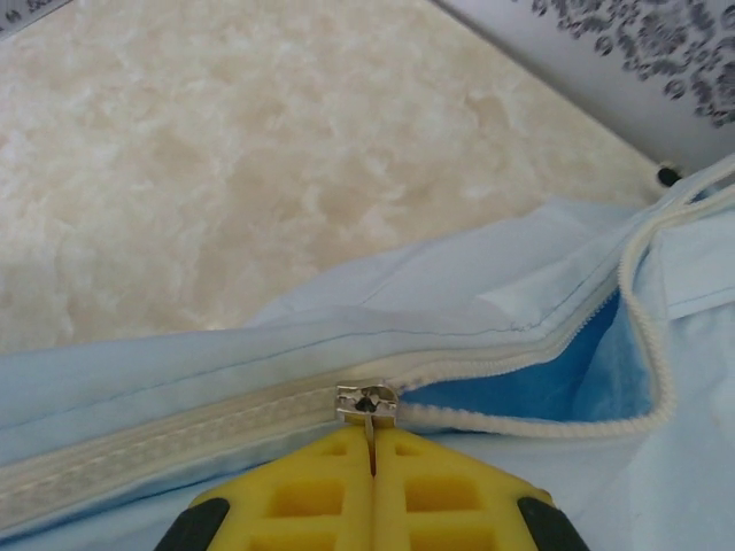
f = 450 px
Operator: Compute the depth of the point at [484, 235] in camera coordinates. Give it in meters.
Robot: Roughly 0.326 m.
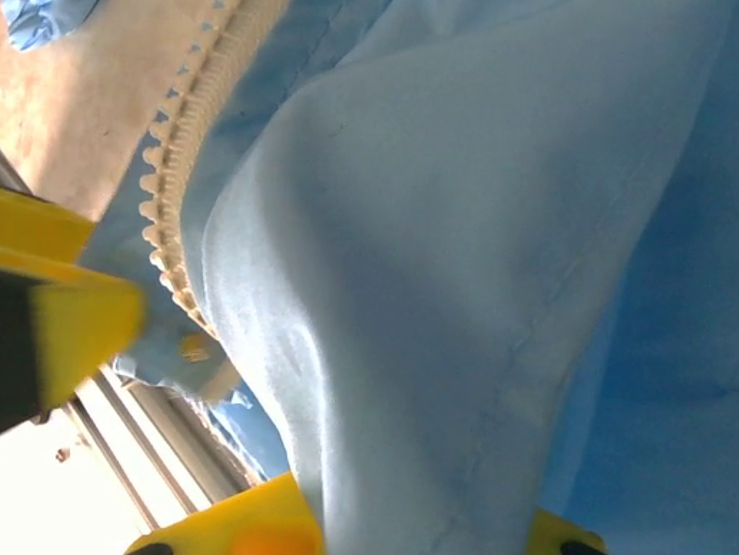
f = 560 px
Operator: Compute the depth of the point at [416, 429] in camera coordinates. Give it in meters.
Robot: Roughly 0.065 m.
